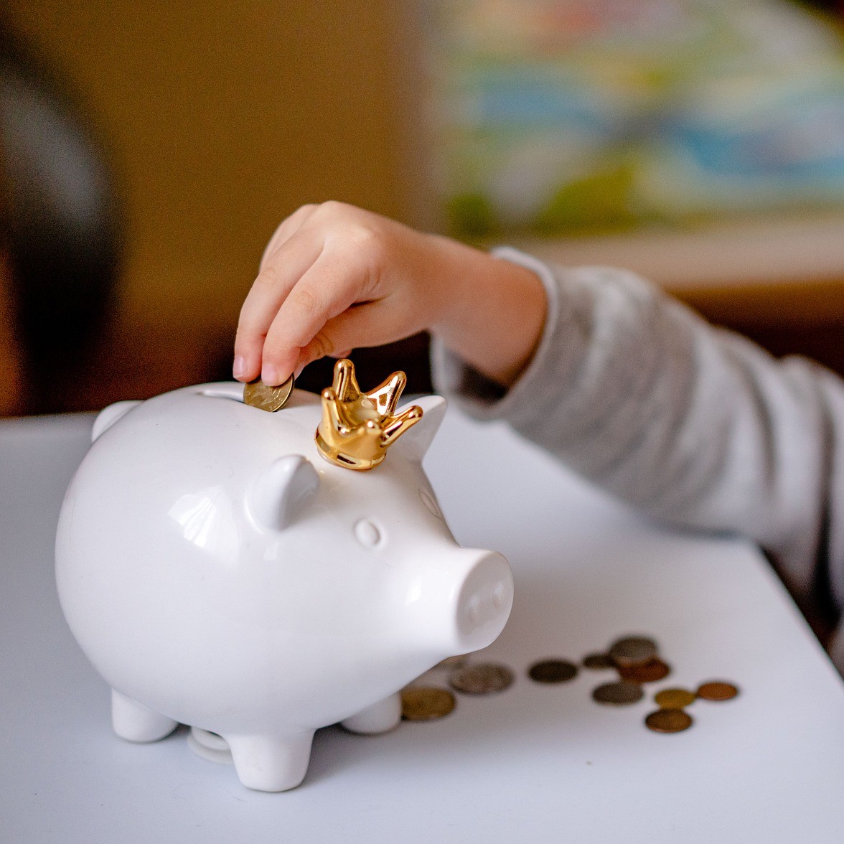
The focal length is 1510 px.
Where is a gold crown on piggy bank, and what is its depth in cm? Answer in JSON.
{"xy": [361, 420], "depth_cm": 51.4}
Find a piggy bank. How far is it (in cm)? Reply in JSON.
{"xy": [265, 567], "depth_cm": 49.1}
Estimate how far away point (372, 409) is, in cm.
52.1
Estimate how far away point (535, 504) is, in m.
0.768
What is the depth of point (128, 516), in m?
0.504
